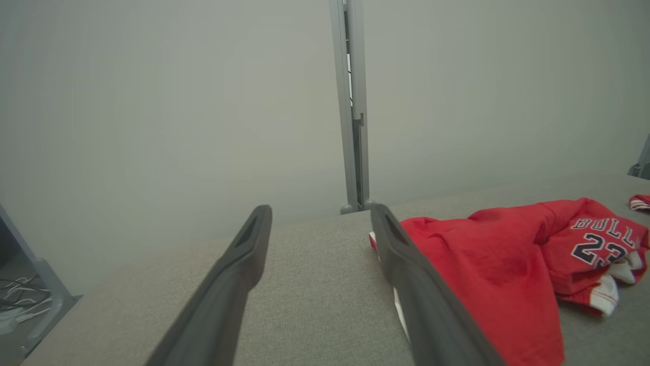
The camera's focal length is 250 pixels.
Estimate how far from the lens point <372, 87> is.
64.4 cm.
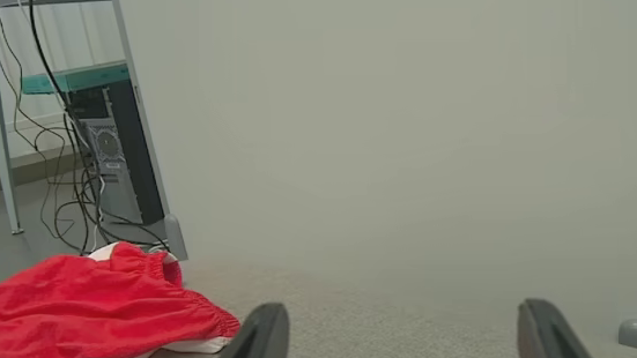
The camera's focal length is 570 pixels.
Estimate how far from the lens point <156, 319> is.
44.0 cm.
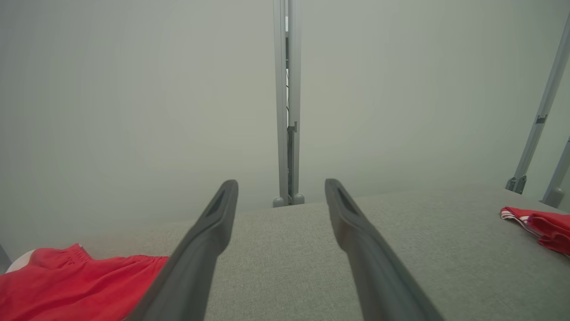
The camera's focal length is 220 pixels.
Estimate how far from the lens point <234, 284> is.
28.1 cm.
